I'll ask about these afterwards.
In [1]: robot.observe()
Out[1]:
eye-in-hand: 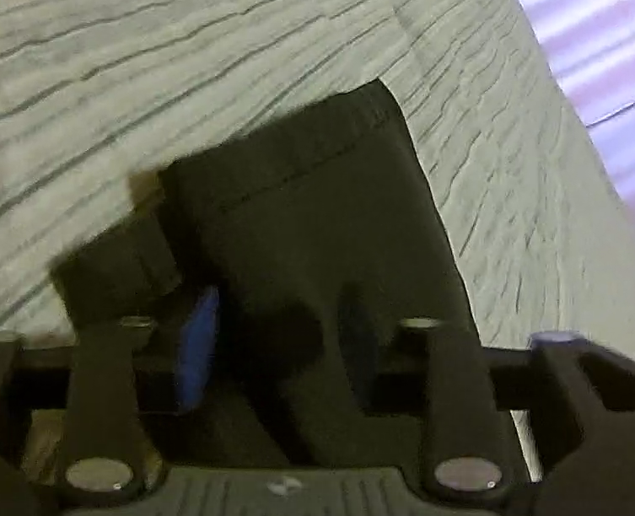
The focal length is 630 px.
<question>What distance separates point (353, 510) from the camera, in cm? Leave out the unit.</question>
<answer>6.4</answer>
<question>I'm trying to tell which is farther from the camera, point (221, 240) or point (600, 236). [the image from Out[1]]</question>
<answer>point (600, 236)</answer>
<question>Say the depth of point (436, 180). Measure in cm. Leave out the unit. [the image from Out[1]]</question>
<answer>38.7</answer>
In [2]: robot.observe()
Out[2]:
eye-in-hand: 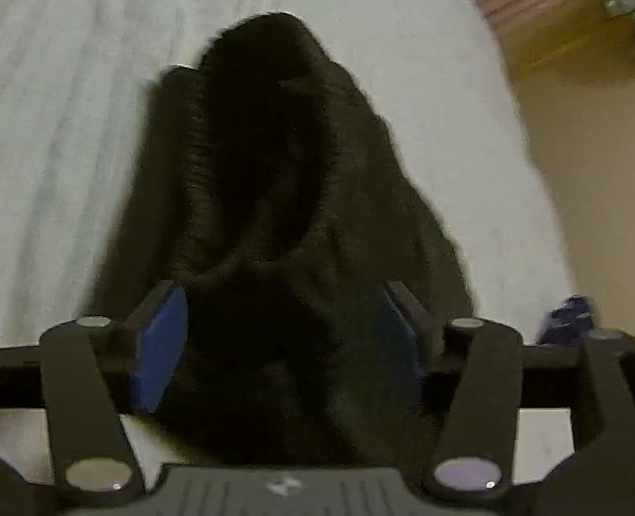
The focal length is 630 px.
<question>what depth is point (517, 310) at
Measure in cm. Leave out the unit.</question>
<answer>82.5</answer>
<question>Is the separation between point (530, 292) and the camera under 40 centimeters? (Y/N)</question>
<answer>N</answer>
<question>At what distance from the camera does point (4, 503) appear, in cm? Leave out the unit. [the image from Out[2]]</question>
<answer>5.7</answer>
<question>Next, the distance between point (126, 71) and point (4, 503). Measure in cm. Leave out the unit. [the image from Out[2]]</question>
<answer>26.7</answer>
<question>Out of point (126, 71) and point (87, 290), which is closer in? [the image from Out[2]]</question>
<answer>point (87, 290)</answer>
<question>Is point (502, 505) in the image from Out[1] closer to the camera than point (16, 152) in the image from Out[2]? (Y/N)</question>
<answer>Y</answer>
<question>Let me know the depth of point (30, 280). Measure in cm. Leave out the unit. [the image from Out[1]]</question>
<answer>11.8</answer>
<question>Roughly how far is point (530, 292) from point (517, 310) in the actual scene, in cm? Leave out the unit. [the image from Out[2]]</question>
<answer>11.0</answer>
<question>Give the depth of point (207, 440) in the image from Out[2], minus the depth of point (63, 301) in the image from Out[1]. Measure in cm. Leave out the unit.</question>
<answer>10.8</answer>
